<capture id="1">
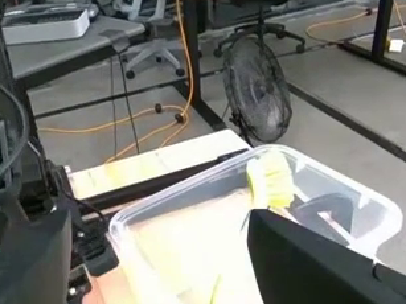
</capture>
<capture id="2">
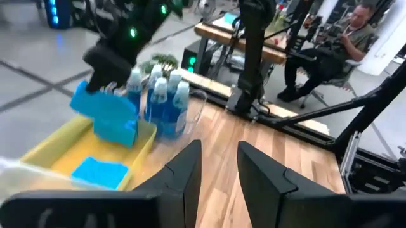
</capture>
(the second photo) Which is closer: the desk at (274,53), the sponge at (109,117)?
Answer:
sponge
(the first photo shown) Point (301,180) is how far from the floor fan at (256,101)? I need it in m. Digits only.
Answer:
1.64
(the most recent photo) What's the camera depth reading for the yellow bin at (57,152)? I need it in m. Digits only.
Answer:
0.45
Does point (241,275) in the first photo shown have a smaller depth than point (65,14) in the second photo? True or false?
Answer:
True.
